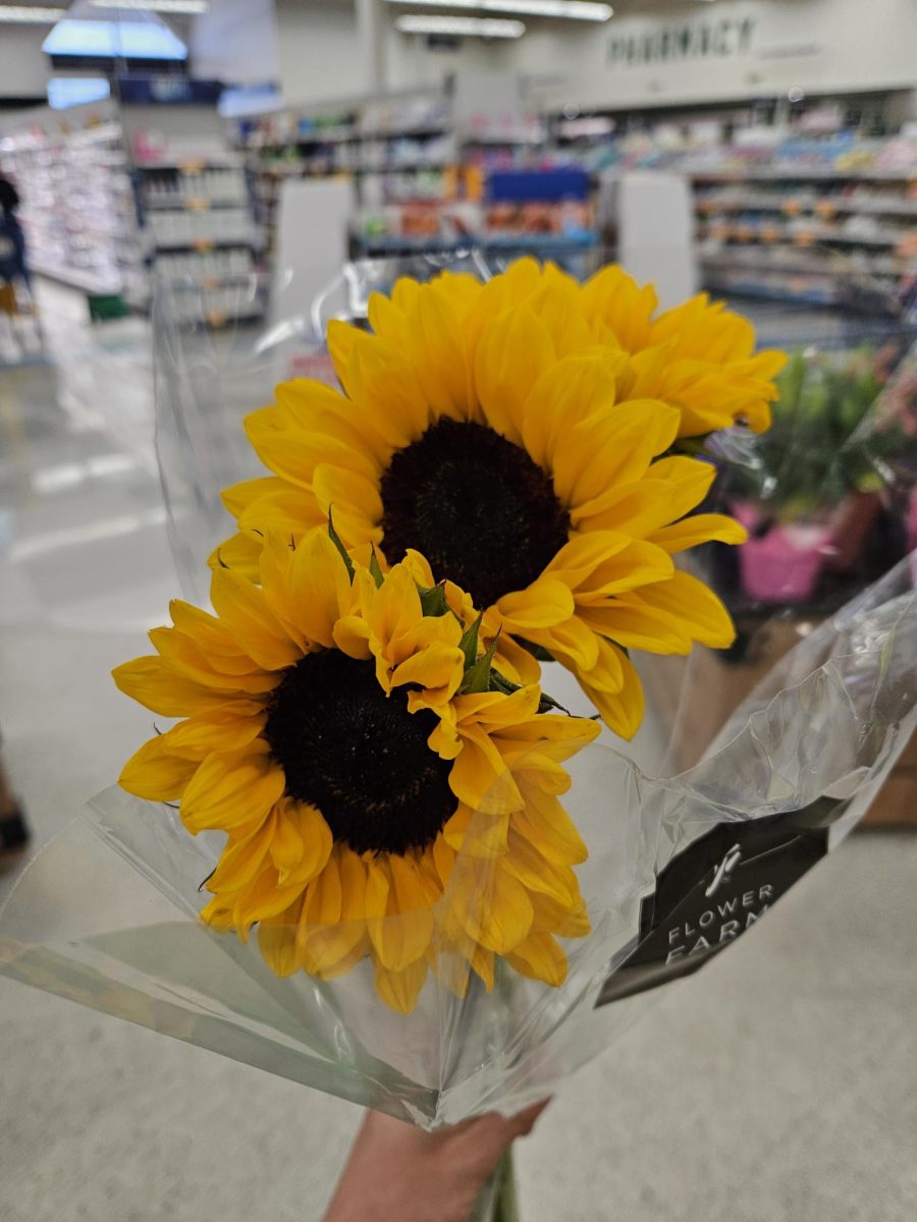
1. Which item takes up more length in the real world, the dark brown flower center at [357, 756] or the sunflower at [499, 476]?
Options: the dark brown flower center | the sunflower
the sunflower
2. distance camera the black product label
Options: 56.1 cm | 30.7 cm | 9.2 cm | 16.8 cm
30.7 cm
